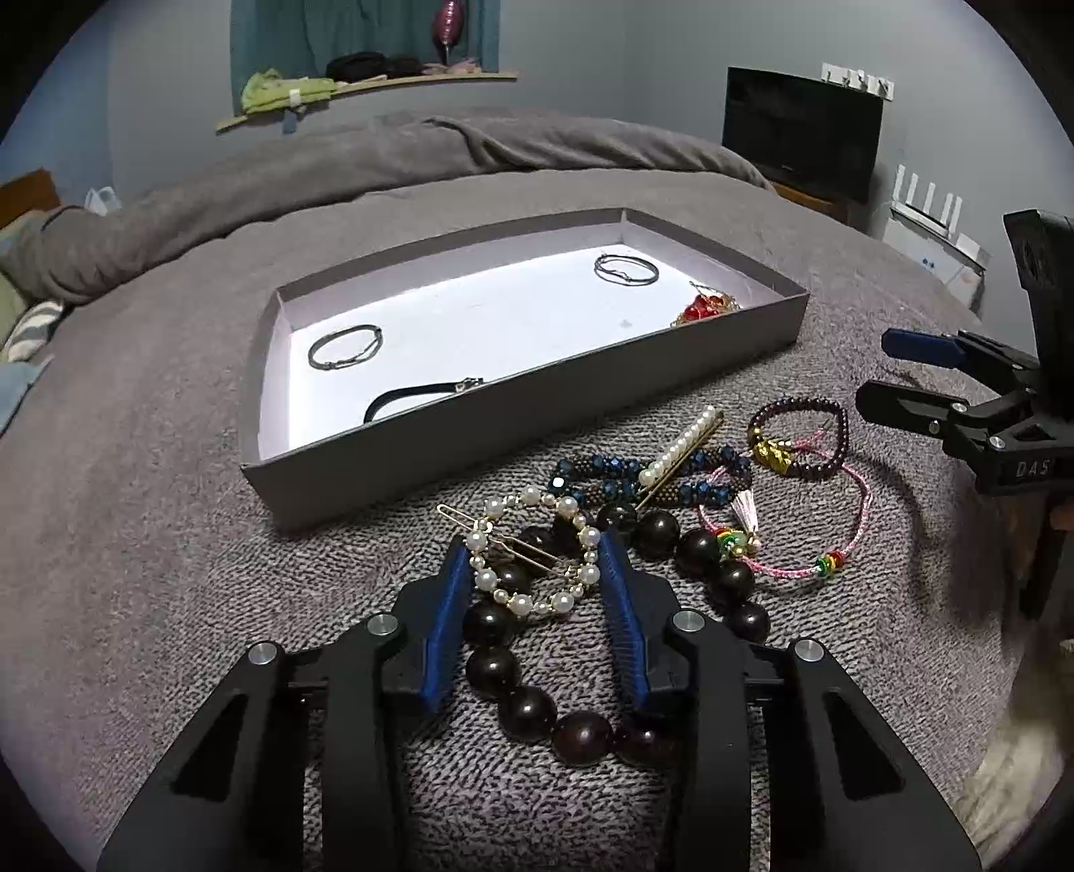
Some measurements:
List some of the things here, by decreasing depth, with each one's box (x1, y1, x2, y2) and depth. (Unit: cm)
1. black cord bracelet: [594, 254, 660, 286], 27.9 cm
2. red bead jewelry: [673, 281, 740, 326], 23.6 cm
3. gray box: [240, 209, 808, 529], 23.5 cm
4. black cord bracelet: [747, 397, 849, 481], 14.5 cm
5. black bead bracelet: [610, 510, 771, 644], 11.2 cm
6. pink braided bracelet: [697, 431, 873, 580], 9.8 cm
7. black bead bracelet: [462, 600, 679, 769], 8.2 cm

